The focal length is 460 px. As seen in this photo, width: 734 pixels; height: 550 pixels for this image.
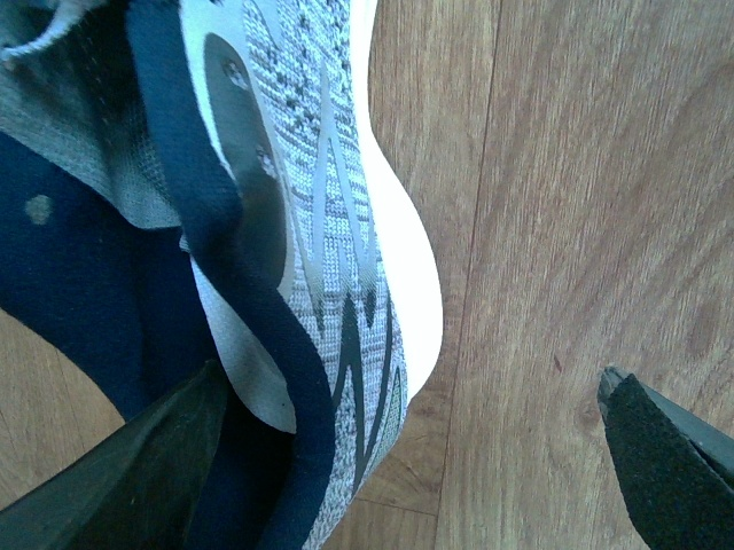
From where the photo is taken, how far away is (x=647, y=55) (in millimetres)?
140

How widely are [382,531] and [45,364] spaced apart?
0.209 m

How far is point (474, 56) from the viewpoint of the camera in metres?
0.151

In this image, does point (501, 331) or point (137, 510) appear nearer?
point (137, 510)

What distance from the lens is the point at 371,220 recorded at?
0.375 ft

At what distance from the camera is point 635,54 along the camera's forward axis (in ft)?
0.462

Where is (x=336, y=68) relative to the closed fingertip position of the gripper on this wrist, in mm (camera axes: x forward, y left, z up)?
(3, 16, 70)

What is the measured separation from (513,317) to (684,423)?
0.106 metres

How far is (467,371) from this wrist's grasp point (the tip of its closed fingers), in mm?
103

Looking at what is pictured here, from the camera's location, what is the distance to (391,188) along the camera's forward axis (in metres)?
0.162

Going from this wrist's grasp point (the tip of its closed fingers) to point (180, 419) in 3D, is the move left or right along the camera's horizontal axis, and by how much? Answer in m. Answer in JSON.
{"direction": "left", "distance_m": 0.041}

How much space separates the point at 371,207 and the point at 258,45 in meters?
0.048

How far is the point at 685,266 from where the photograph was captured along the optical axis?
15.9 centimetres

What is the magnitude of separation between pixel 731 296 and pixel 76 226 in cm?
19.7

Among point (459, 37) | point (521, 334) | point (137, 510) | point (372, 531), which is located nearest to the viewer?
point (137, 510)

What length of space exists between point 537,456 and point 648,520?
0.432 feet

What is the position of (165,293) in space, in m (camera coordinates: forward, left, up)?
(0.116, 0.051, -0.003)

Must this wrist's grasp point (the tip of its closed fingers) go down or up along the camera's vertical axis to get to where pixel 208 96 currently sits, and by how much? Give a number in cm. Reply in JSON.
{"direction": "up", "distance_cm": 4.6}

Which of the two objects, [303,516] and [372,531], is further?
[372,531]

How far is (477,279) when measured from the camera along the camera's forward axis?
17.9 cm

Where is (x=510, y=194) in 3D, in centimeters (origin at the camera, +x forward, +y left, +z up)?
(16.4, -5.2, 3.1)

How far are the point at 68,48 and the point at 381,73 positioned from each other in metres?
0.101

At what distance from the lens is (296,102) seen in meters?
0.087

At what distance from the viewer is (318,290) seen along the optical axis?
9.3 centimetres

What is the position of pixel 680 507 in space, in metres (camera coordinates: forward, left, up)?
(0.074, -0.052, -0.037)

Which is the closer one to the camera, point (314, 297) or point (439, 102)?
point (314, 297)

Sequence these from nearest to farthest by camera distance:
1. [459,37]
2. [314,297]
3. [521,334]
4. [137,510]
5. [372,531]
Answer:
1. [137,510]
2. [314,297]
3. [459,37]
4. [521,334]
5. [372,531]
